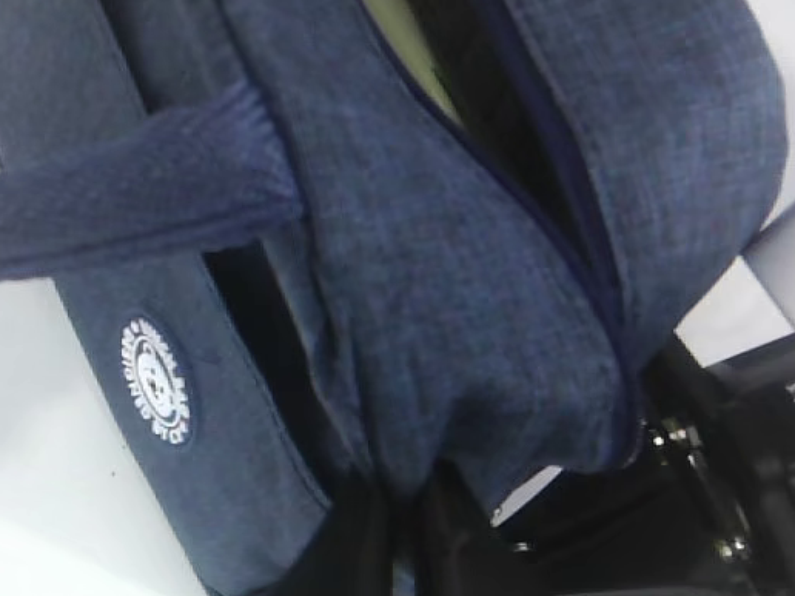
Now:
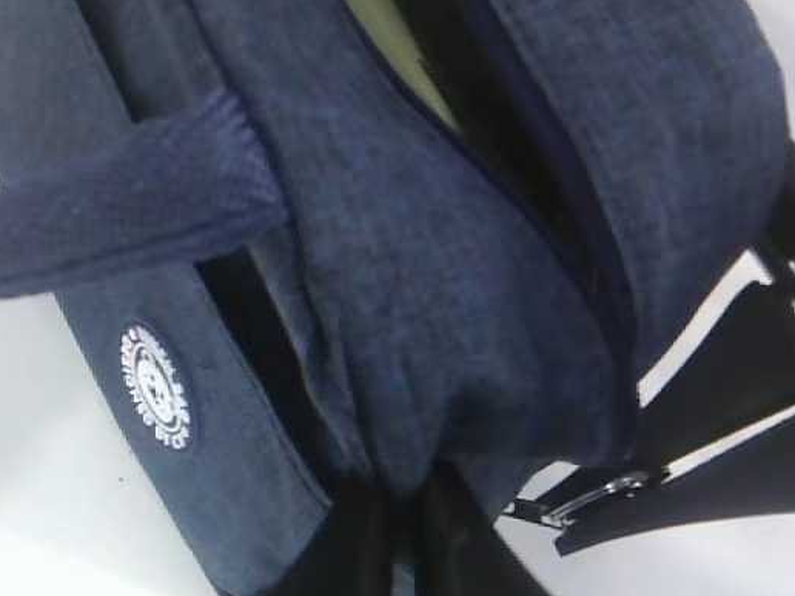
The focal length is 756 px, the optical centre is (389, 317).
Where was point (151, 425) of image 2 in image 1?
[149, 419]
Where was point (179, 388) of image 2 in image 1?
[180, 383]
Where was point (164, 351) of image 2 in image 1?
[166, 345]
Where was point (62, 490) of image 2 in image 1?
[52, 481]
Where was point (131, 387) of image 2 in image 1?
[130, 380]
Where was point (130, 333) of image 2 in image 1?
[132, 326]
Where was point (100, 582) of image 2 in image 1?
[87, 577]
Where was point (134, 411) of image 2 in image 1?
[132, 405]
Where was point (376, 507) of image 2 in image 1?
on the gripper
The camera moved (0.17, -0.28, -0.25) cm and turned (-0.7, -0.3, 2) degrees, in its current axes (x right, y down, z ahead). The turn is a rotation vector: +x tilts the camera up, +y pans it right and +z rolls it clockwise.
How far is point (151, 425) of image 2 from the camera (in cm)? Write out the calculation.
Match in image 1: (149, 419)
Lens distortion: small
Corrected for the turn = (149, 419) rotated by (0.7, 0.3, -2) degrees = (157, 418)
Parallax in y = 418 - 425 = -7 px, too small to triangulate
Depth by eye ≈ 15.8 cm
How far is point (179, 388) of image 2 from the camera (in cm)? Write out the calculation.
Match in image 1: (180, 383)
Lens distortion: small
Corrected for the turn = (180, 383) rotated by (0.7, 0.3, -2) degrees = (187, 381)
Parallax in x = 187 - 179 = 8 px, too small to triangulate
Depth by eye ≈ 13.7 cm
